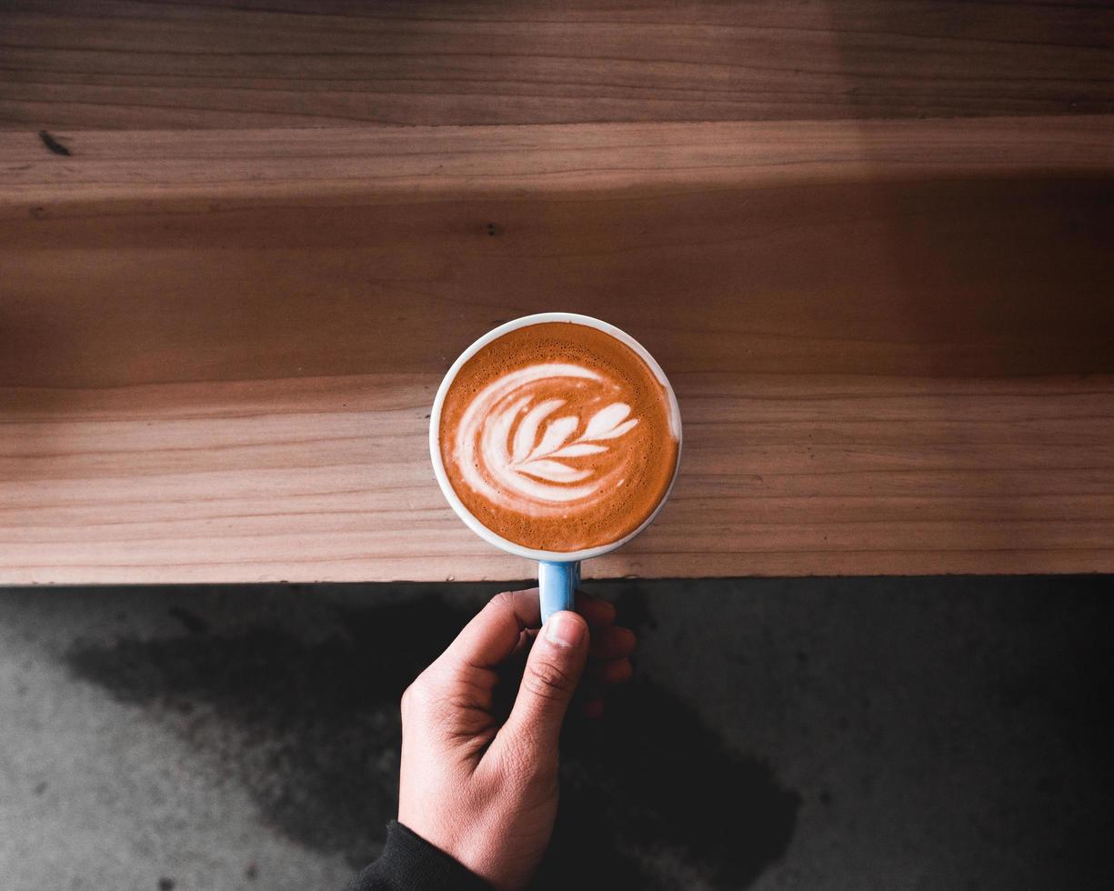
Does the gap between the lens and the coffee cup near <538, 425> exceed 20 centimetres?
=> Yes.
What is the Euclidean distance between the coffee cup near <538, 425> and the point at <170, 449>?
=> 15.8 centimetres.
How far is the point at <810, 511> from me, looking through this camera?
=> 36.5 centimetres.
